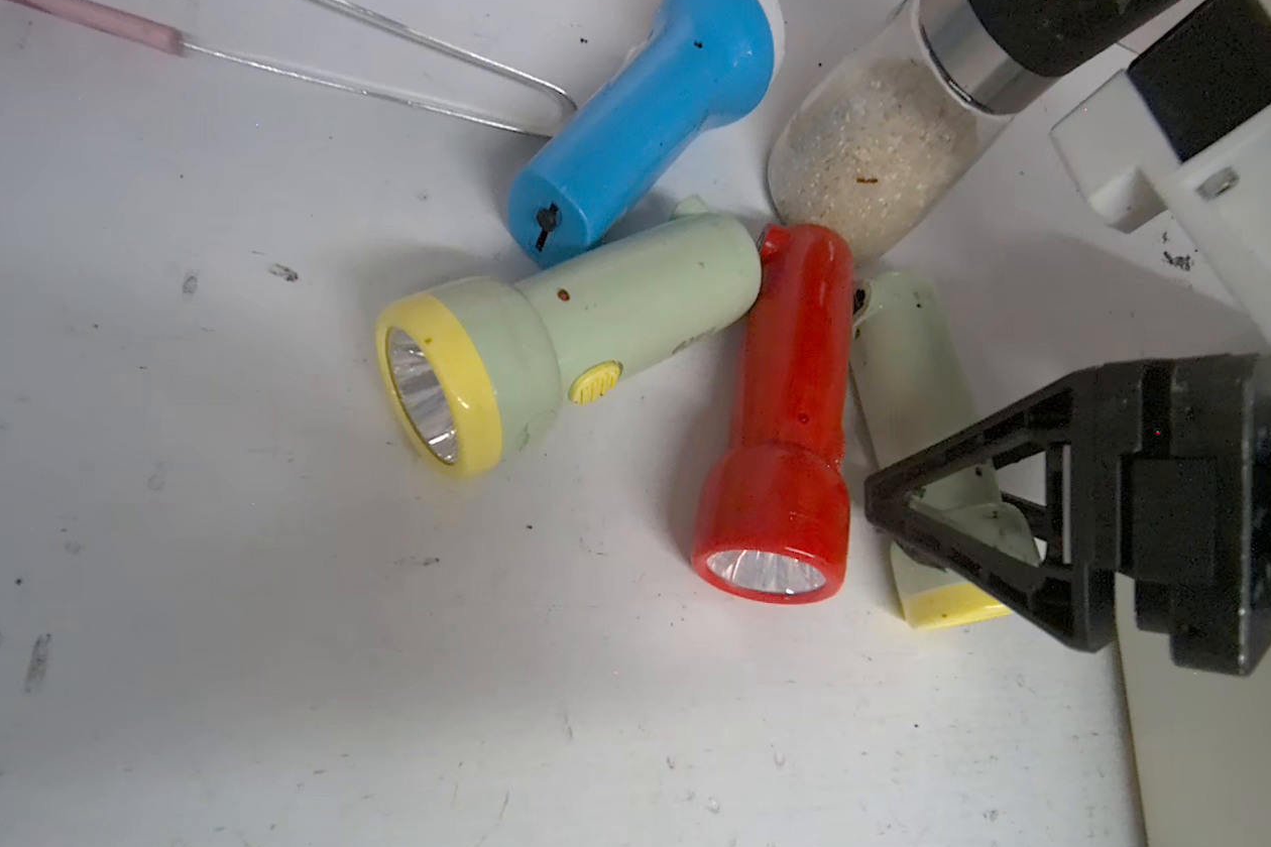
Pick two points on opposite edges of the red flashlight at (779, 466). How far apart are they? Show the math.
Physical size ~ 12.2 cm
Edge pixels: (765, 601), (805, 225)
Size in the image = sqrt((805 - 765)**2 + (601 - 225)**2) = 378 px
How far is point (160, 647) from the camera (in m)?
0.162
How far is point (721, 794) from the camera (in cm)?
20.7
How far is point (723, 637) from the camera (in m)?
0.219
